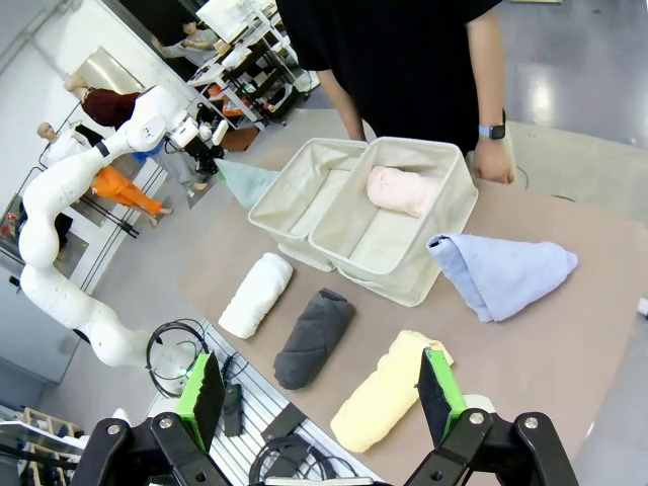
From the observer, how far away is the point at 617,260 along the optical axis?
1.501ft

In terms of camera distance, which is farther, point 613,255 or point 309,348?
point 309,348

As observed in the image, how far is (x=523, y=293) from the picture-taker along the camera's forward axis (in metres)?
0.486

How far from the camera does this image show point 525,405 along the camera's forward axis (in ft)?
1.554

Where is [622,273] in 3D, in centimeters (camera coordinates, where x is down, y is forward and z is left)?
(3.0, 44.3, -48.1)

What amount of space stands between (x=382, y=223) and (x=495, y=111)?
13.53 inches

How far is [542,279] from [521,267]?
0.041 metres

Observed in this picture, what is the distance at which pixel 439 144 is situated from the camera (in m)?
0.649

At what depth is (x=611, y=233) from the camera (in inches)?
18.97

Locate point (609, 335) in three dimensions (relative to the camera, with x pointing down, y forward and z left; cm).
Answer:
(12.2, 42.3, -43.7)

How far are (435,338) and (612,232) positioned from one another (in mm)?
372

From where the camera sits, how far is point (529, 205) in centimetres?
62.2

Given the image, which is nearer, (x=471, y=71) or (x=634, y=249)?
(x=634, y=249)

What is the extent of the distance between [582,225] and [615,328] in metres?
0.194

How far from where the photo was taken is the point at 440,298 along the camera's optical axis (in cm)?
67.8

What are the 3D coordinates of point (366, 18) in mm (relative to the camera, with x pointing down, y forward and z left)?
(-429, 575, -87)

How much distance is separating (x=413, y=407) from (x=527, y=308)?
9.97 inches

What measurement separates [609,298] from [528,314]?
0.471 feet

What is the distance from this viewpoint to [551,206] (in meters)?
0.588

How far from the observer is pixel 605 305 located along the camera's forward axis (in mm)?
446
